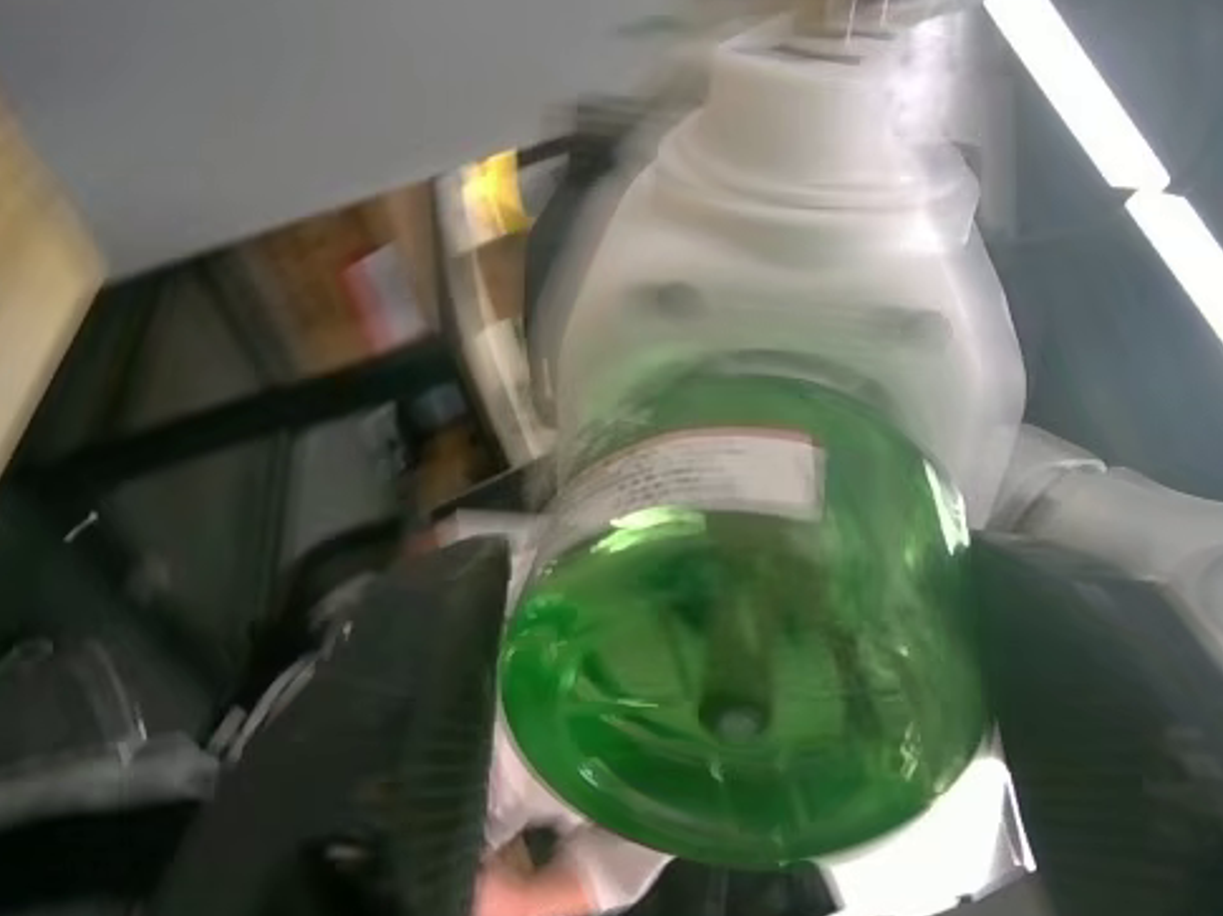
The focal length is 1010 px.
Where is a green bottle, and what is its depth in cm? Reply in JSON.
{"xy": [740, 675], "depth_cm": 9.7}
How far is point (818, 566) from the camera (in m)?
0.093
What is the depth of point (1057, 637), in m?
0.080
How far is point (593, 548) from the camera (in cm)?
9.6
